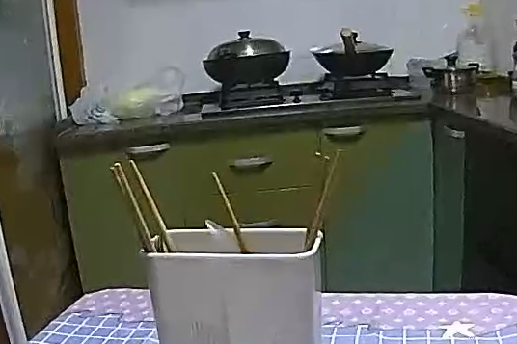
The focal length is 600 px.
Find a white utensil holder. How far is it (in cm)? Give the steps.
Pixel: (240, 336)
Edges: (158, 326), (321, 324)
Apparent span = sqrt((321 - 158)^2 + (326 - 324)^2) = 163 px
Actual span ≈ 13.9 cm
Distance from the camera = focal length * actual span / apparent span = 600 * 13.9 / 163 = 51.2 cm
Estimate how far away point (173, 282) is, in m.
0.487
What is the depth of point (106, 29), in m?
2.366
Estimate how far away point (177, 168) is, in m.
1.978
